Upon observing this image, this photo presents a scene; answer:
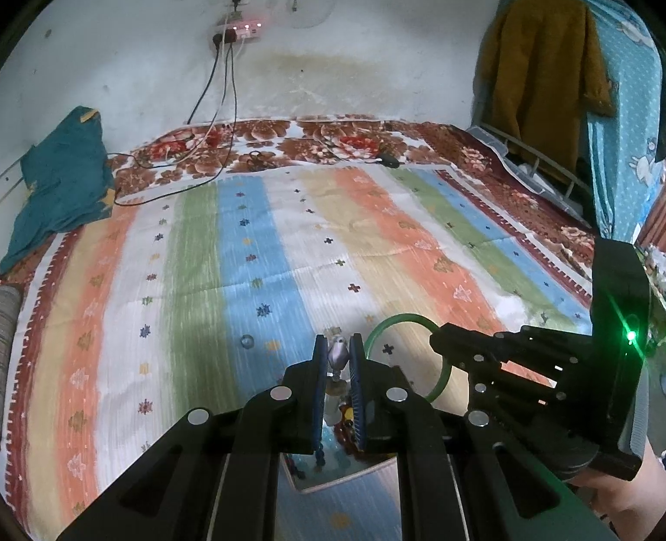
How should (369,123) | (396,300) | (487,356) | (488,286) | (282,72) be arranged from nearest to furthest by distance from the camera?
(487,356) < (396,300) < (488,286) < (282,72) < (369,123)

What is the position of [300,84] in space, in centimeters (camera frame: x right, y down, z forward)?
(-12.4, -70.1, 81.9)

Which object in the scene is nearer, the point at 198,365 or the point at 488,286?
the point at 198,365

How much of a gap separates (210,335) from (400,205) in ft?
1.710

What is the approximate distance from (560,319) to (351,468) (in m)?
0.500

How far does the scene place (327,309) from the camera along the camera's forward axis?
38.5 cm

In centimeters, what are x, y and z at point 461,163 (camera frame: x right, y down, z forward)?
(52.9, -44.8, 95.0)

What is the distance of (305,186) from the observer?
65.9 centimetres

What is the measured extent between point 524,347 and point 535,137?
1.214 meters

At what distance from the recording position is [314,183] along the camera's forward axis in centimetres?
67.1

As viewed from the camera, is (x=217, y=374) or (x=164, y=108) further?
(x=164, y=108)

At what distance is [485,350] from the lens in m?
0.149

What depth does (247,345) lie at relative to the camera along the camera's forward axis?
1.081 feet

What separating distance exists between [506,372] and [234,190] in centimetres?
65.3

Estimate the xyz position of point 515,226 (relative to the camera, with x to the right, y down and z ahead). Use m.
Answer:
(0.557, -0.140, 0.669)

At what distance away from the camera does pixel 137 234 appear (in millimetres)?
462

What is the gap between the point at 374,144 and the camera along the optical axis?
887mm

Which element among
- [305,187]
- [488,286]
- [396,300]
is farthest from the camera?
[305,187]

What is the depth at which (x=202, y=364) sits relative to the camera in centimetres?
29.6

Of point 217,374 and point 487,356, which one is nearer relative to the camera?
point 487,356

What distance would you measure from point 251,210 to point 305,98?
0.617 metres

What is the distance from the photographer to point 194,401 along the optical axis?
0.257 meters

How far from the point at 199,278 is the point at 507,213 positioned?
0.874 metres
